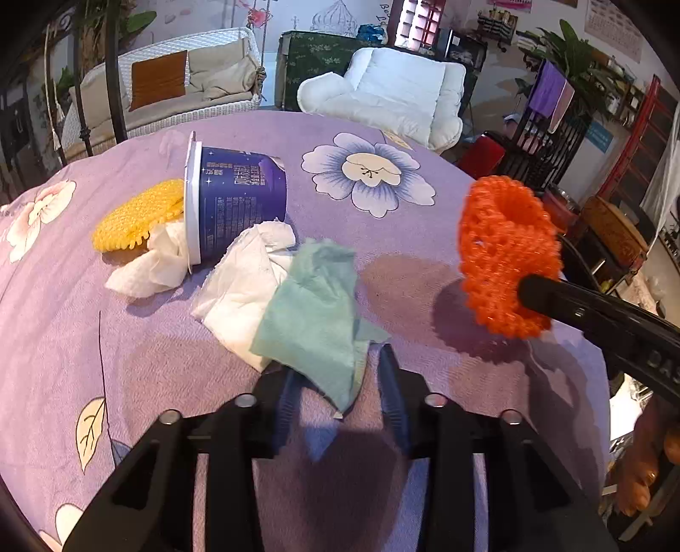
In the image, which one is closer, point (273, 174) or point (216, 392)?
point (216, 392)

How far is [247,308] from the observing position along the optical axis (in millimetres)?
134

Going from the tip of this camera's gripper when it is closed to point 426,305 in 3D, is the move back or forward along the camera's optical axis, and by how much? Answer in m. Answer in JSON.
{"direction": "forward", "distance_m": 0.039}

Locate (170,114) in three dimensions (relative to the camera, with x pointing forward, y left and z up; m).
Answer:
(0.783, 0.758, 0.757)

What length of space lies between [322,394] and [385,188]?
0.199 meters

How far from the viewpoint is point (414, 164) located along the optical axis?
0.280 meters

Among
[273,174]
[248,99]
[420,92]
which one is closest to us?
[273,174]

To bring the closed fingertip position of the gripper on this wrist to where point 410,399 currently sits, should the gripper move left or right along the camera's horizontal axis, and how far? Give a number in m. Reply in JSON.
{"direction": "right", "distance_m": 0.024}

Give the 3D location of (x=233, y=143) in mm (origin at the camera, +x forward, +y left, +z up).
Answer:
(244, 120, 159)

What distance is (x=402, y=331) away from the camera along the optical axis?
6.07 inches

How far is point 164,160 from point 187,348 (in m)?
0.226

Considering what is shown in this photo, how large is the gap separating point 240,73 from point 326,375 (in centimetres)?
141.3

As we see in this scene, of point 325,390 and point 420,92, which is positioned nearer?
point 325,390

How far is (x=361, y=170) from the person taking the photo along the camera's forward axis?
252mm

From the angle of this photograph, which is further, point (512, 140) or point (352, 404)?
point (512, 140)

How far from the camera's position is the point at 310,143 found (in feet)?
0.869

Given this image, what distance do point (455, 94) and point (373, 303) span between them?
1.785 metres

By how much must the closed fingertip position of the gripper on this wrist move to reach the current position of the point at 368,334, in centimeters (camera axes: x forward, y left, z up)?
(1.2, -1.5, 0.8)

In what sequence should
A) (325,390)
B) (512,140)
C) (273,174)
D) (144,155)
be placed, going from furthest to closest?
(512,140), (144,155), (273,174), (325,390)

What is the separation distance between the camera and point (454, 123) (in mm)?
884

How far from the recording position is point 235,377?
122mm

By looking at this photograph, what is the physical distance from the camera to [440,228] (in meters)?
0.223

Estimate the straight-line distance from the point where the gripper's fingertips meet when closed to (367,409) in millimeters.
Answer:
32

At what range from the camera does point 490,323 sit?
110 mm

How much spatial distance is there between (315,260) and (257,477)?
0.117 m

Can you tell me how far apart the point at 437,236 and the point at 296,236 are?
0.120 m

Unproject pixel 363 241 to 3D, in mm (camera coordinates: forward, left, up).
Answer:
(199, -17, 34)
